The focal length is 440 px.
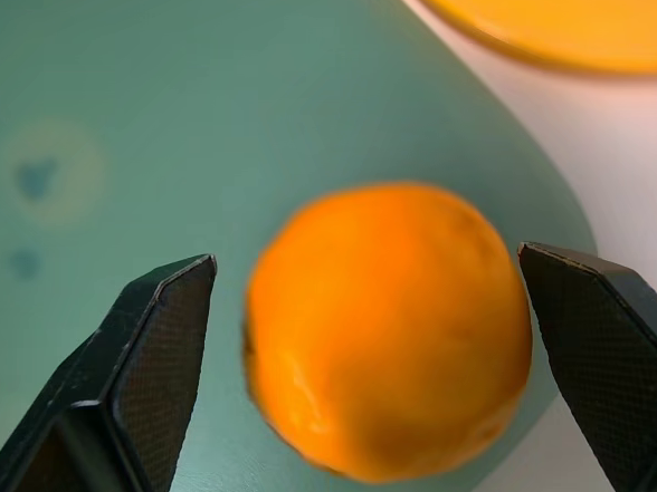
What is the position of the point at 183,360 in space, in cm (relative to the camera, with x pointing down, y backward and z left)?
(2.1, -7.9, 2.6)

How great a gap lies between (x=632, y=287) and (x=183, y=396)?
78 millimetres

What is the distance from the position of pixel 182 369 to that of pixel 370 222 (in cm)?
4.5

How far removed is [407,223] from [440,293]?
15 mm

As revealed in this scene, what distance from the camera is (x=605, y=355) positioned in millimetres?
72

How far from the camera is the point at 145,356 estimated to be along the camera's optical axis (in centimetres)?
6.5

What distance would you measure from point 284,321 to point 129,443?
1.31 inches

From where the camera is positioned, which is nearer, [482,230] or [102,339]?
[102,339]

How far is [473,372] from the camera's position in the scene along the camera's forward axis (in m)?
0.083

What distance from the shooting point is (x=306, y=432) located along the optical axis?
8.3cm

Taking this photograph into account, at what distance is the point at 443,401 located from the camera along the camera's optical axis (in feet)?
0.265

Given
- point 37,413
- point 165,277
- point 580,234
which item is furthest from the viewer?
point 580,234

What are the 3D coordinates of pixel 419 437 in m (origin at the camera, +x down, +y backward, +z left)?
(0.035, -0.080, -0.016)

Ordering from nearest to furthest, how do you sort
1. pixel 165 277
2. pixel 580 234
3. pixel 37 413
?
1. pixel 37 413
2. pixel 165 277
3. pixel 580 234

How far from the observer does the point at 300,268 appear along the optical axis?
0.087 m

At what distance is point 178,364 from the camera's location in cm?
7.6

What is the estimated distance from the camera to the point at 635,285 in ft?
0.237

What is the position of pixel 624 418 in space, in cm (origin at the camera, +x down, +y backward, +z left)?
(2.7, -6.9, -4.6)

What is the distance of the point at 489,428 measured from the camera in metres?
0.086

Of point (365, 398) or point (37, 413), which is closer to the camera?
point (37, 413)
